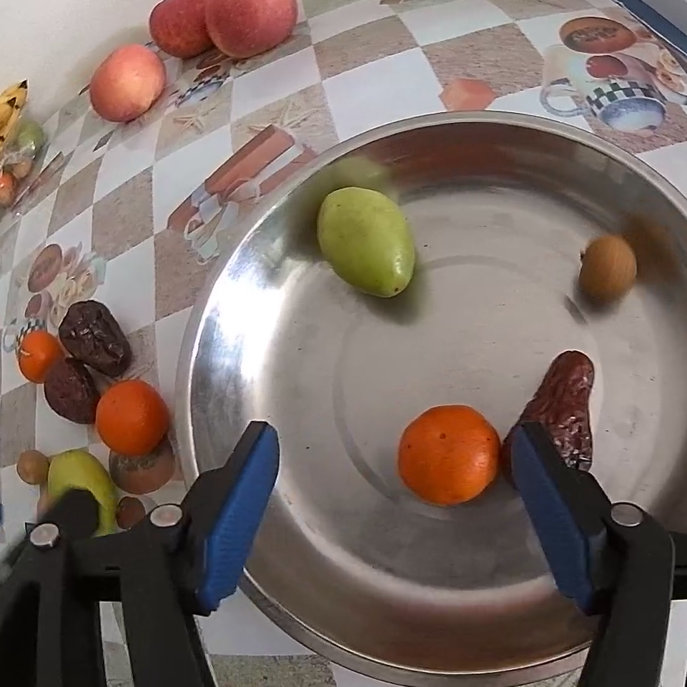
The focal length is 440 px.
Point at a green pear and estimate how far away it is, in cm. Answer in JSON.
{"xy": [367, 240], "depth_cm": 17.4}
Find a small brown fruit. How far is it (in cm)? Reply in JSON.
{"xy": [607, 267], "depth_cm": 15.9}
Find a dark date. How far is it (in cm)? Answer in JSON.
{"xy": [566, 408], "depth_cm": 14.0}
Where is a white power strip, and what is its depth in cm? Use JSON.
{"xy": [680, 1], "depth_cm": 20.4}
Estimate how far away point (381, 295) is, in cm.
18.2
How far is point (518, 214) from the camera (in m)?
0.196
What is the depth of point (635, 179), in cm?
15.9
